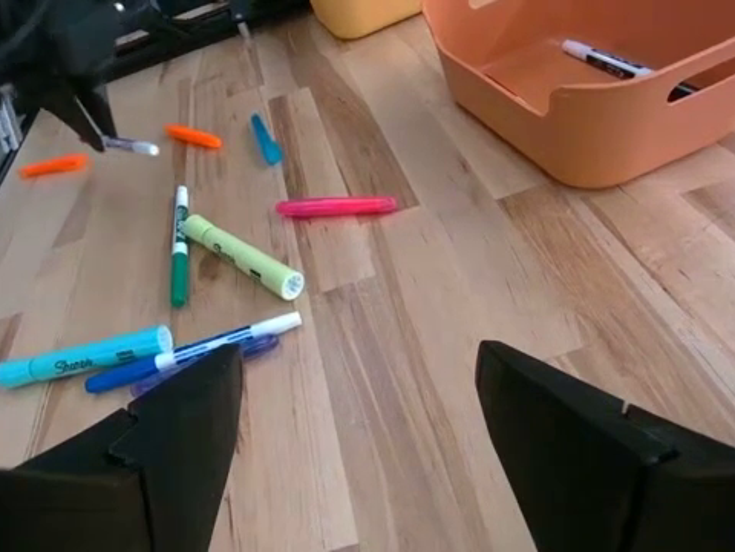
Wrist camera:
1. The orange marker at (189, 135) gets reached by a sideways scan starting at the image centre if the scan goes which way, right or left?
left
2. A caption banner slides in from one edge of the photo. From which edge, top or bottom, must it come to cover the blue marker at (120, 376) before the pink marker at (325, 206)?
bottom
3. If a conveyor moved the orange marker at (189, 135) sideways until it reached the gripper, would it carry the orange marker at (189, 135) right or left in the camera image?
right
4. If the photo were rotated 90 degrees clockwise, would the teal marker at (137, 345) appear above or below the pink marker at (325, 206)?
above
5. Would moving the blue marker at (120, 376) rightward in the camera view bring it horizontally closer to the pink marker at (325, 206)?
yes
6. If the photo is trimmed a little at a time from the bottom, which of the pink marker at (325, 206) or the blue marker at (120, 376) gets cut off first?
the blue marker
